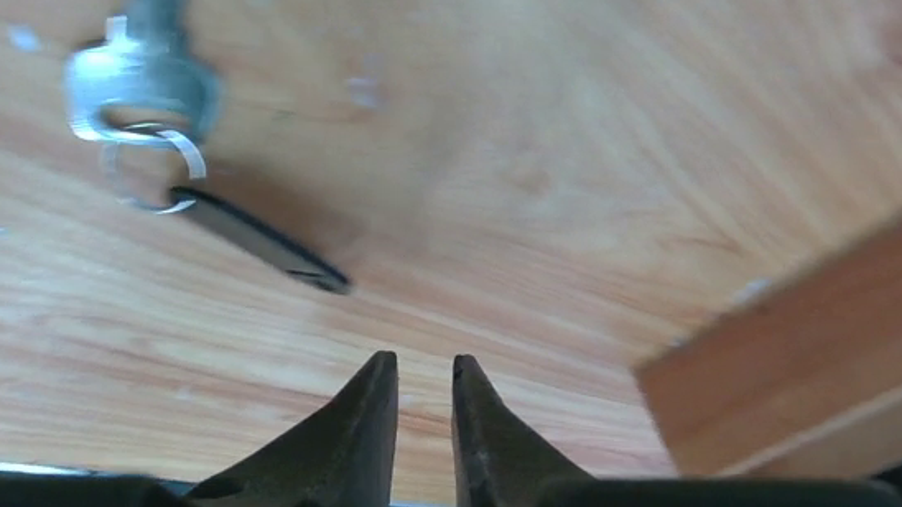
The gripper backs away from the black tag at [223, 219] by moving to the right.
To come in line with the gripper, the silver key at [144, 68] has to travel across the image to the right.
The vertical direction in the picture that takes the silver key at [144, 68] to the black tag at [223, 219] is down.
